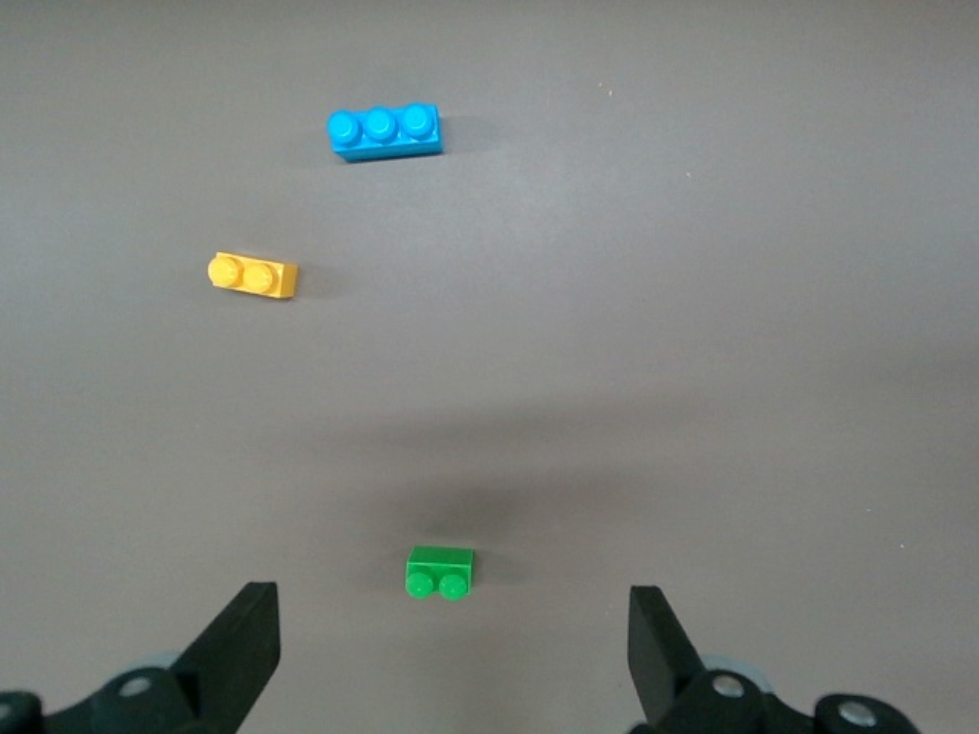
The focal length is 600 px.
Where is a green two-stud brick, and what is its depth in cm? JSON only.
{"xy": [439, 574], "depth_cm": 56.8}
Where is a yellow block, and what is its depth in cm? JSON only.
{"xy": [256, 276], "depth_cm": 52.9}
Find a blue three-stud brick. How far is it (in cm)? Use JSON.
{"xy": [386, 129], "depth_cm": 49.7}
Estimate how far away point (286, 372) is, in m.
0.58
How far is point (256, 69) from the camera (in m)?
0.55
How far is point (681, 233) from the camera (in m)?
0.56
